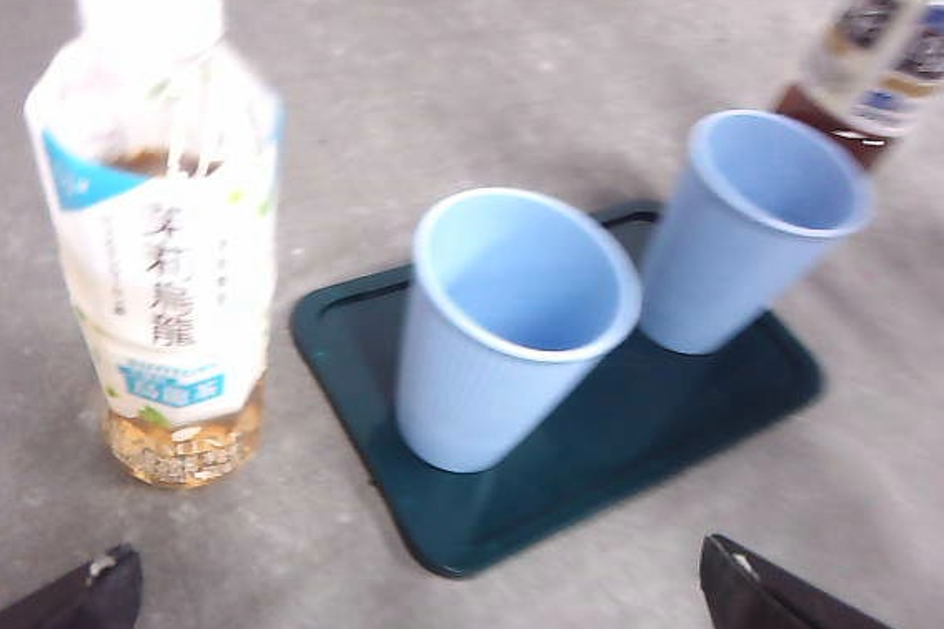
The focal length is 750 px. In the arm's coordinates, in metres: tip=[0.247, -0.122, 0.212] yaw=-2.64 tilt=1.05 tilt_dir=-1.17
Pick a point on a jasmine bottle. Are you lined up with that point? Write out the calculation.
Jasmine bottle: pixel (172, 248)
Spot straight below the gripper: below the image
Error right in the image ≈ -0.063 m
Error up in the image ≈ 0.101 m
Image right, in the arm's axes = (cos(yaw), sin(yaw)) = (cos(-2.64), sin(-2.64)) = (-0.877, -0.481)
Image up, in the arm's axes = (-sin(yaw), cos(yaw)) = (0.481, -0.877)
Move = error right · image right + error up · image up = -0.063 · (-0.877, -0.481) + 0.101 · (0.481, -0.877) = (0.104, -0.058) m
Goal = tip + move = (0.247, -0.122) + (0.104, -0.058) = (0.351, -0.180) m
Distance to move = √(0.104² + (-0.058)²) = 0.119 m
Lined up (within 0.02 m)? 0.119 ≥ 0.02, so no
